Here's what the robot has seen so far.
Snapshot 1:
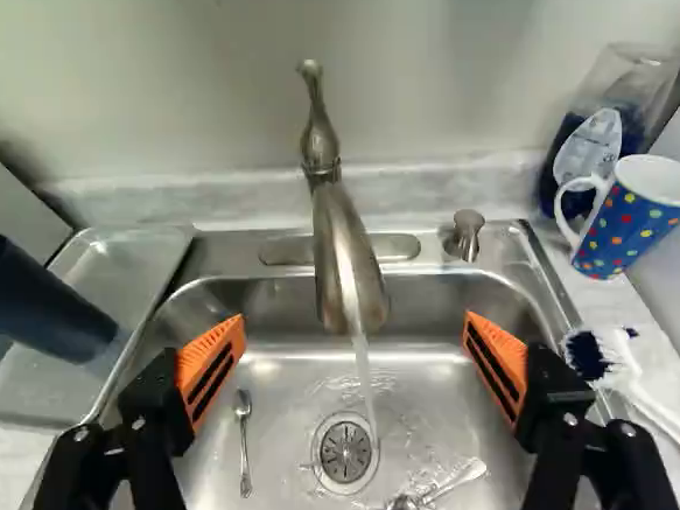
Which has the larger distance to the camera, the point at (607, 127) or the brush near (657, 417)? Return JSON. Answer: {"value": "point at (607, 127)"}
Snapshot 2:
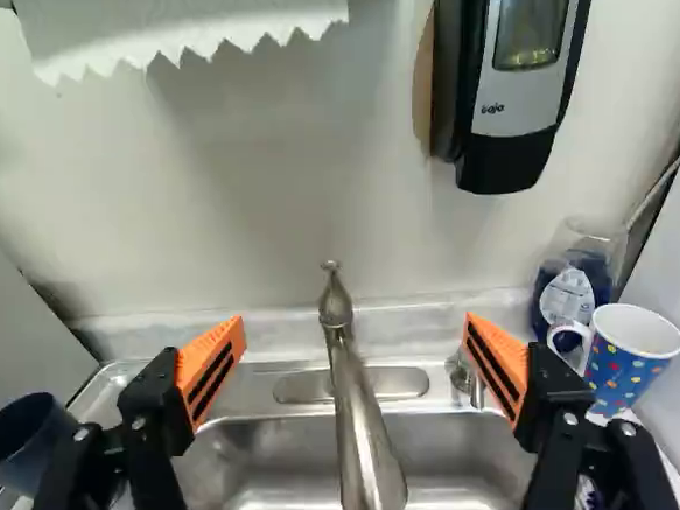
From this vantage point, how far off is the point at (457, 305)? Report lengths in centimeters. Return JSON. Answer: {"value_cm": 47.5}
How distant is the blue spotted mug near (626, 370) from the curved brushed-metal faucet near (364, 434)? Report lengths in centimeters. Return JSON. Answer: {"value_cm": 33.1}
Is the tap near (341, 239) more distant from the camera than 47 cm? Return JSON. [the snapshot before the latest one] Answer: {"value": false}
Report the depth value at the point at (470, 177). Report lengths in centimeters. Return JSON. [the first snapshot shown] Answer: {"value_cm": 43.2}
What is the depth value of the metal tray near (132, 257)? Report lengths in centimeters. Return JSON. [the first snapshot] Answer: {"value_cm": 50.5}
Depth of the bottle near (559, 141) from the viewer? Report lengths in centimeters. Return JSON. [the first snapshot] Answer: {"value_cm": 35.7}
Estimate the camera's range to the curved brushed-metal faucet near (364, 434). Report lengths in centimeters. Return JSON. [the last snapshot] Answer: {"value_cm": 21.5}
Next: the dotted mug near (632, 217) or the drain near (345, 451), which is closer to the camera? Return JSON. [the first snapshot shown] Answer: {"value": "dotted mug"}
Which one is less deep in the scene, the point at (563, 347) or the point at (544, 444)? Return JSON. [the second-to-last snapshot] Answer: {"value": "point at (544, 444)"}
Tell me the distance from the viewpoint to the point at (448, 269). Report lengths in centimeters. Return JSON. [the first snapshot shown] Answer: {"value_cm": 40.8}
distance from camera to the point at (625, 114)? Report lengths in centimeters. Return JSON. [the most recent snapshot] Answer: {"value_cm": 33.0}
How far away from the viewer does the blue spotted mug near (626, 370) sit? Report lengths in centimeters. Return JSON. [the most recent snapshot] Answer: {"value_cm": 30.5}
